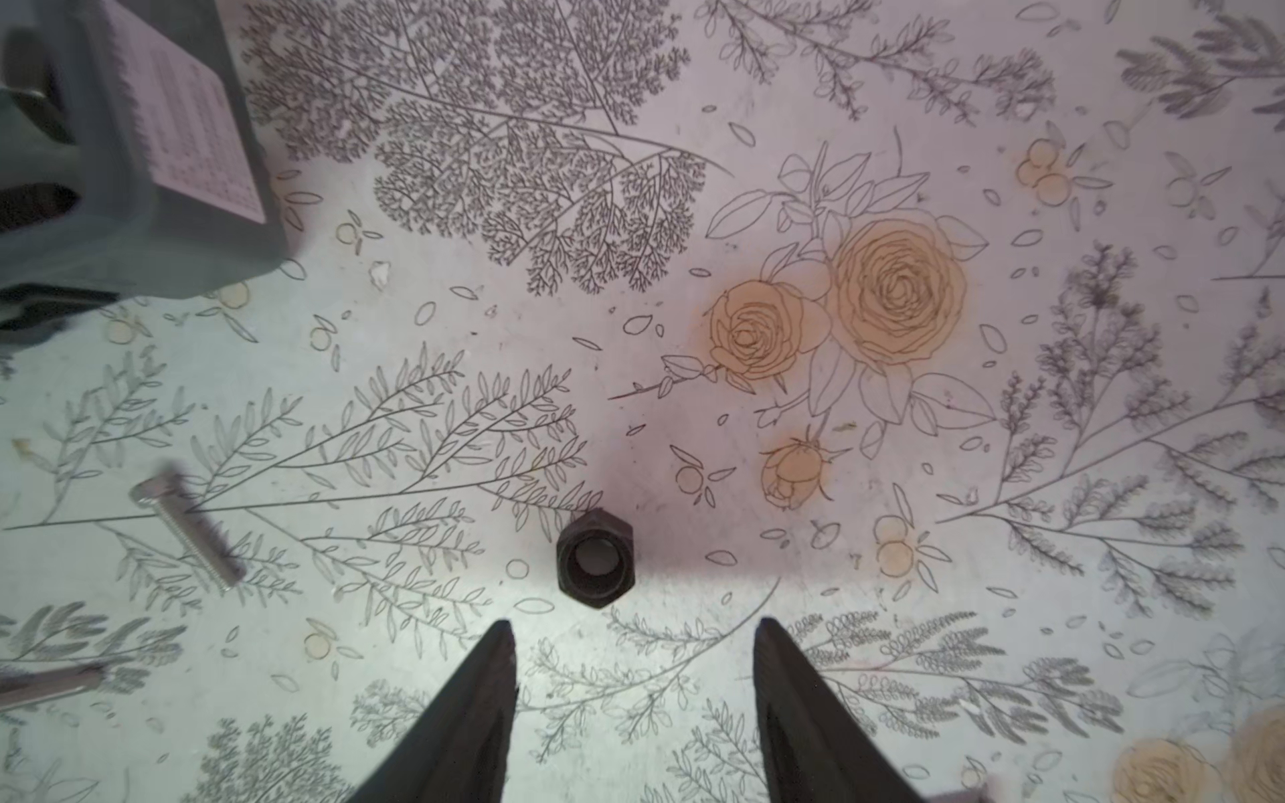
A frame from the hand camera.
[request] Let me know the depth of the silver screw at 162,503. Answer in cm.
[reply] 12.9 cm.
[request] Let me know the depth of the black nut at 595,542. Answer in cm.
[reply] 12.4 cm.
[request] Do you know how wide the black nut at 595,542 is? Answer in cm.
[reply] 2.1 cm.
